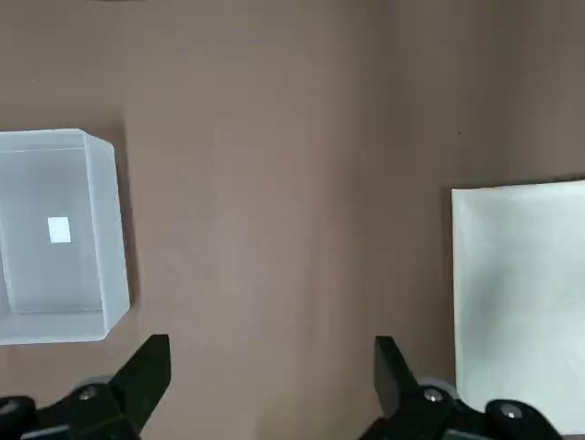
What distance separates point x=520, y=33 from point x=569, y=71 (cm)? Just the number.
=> 10.5
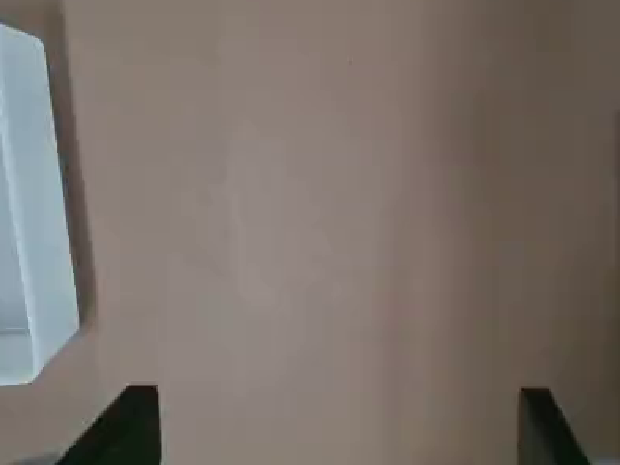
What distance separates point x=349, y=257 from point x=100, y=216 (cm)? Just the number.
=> 25.7
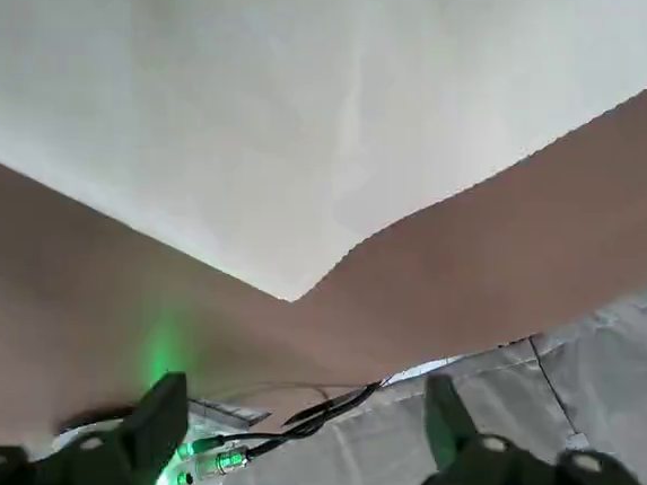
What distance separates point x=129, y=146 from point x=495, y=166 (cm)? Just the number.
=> 20.5
